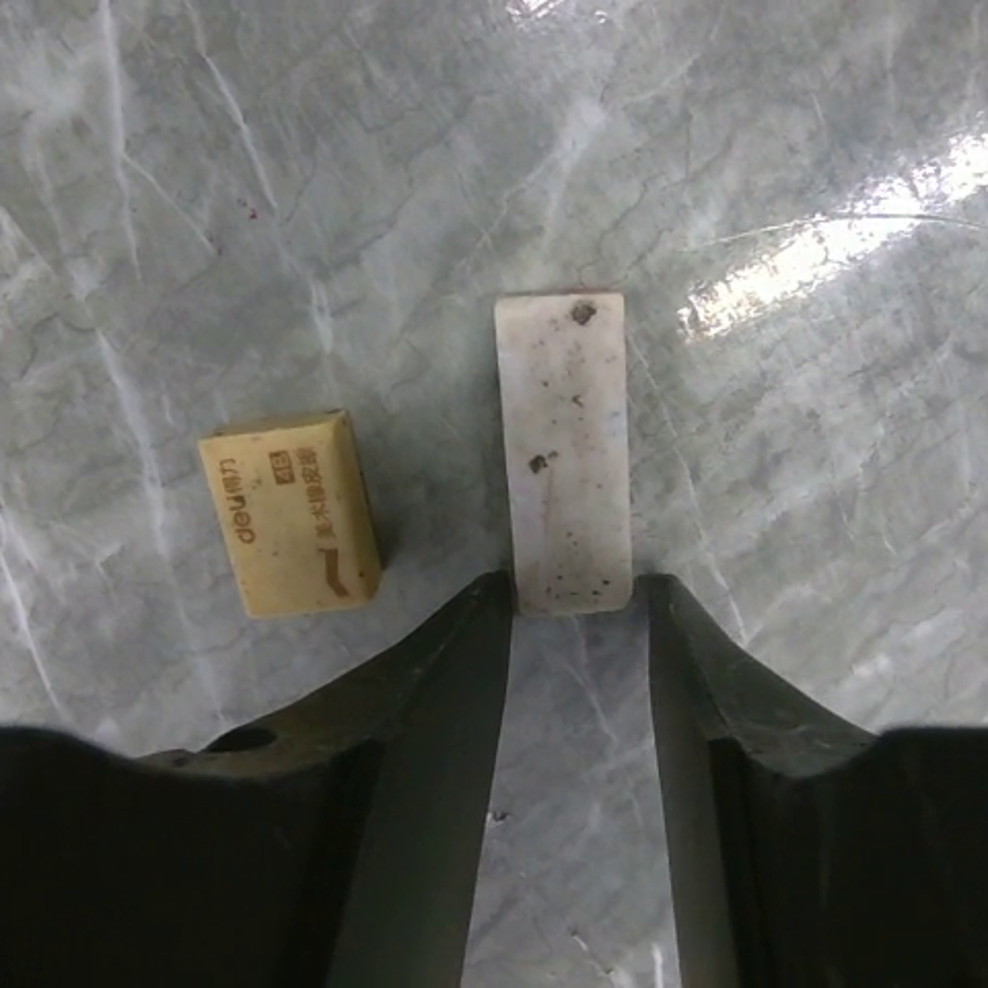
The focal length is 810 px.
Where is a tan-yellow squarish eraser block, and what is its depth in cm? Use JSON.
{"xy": [285, 474], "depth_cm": 12.9}
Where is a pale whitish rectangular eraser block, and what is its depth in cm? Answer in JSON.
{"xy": [558, 340], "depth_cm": 12.6}
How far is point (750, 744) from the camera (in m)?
0.072
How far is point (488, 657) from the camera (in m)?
0.126
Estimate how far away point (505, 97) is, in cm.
12.5
